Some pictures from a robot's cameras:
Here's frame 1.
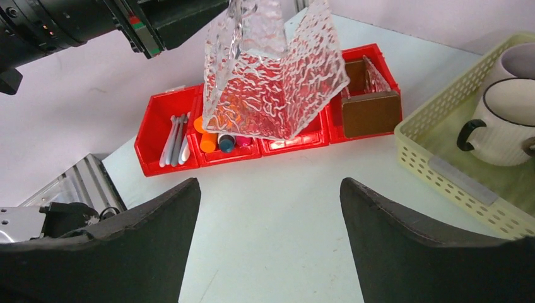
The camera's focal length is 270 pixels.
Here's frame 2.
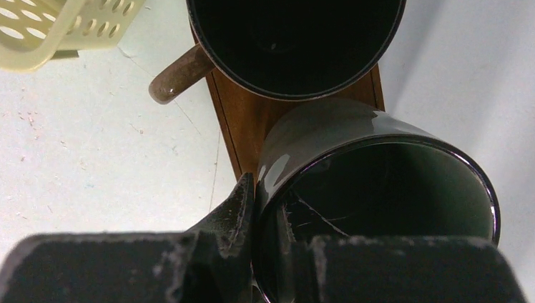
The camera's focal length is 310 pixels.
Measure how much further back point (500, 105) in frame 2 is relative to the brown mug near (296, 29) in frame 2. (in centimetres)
5.0

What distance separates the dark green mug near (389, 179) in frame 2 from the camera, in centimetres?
17.8

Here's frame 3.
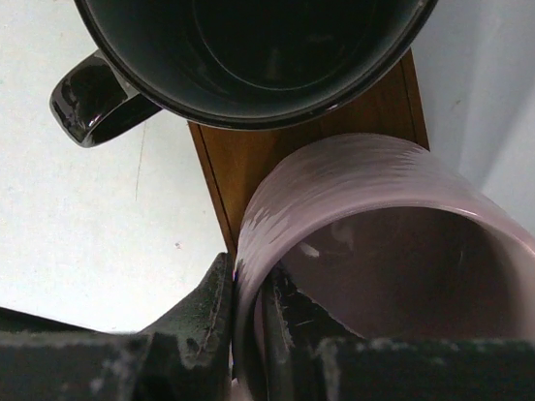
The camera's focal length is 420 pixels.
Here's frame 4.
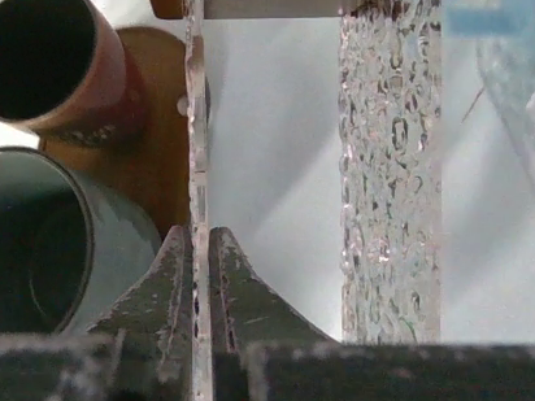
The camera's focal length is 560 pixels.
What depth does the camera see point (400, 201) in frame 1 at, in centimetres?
40.7

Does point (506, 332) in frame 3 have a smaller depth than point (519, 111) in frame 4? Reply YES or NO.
YES

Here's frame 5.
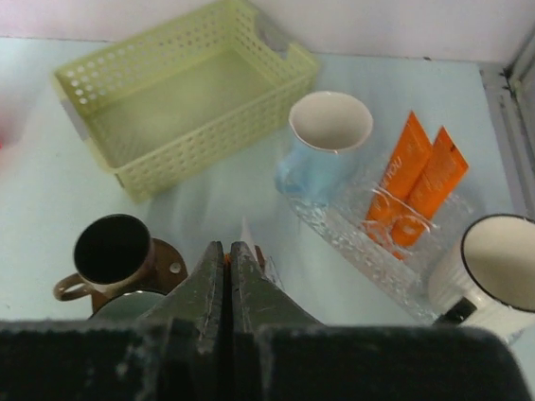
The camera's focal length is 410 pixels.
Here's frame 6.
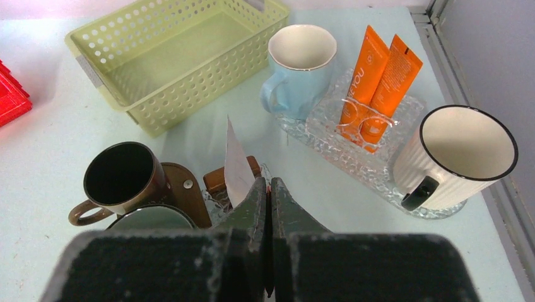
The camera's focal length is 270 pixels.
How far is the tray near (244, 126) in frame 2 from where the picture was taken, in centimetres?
18.8

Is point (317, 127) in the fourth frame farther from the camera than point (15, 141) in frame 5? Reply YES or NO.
NO

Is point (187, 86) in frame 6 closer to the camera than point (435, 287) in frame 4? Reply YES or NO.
NO

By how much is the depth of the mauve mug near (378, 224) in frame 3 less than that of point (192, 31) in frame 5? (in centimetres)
41.2

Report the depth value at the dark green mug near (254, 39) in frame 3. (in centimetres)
17.6

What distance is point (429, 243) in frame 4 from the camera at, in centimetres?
13.6

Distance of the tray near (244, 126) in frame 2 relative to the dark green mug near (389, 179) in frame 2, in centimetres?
9.0

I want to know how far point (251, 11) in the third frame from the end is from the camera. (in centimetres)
15.8

